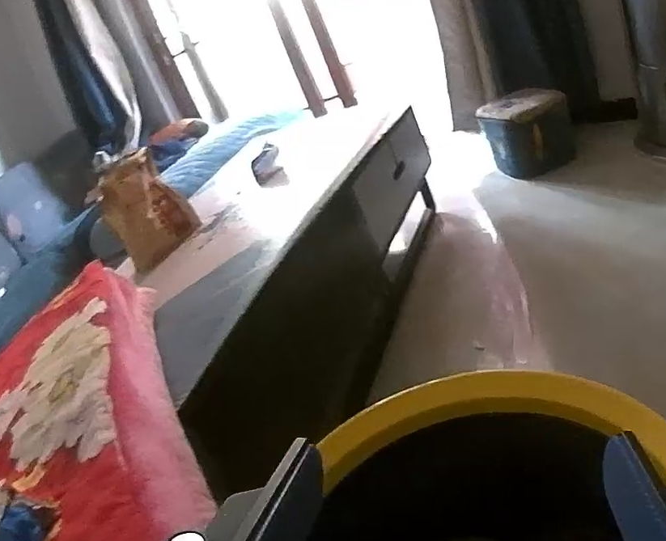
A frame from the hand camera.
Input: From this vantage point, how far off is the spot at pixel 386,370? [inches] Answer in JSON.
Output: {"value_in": 45.4}
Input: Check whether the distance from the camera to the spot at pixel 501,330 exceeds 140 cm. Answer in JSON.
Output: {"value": false}
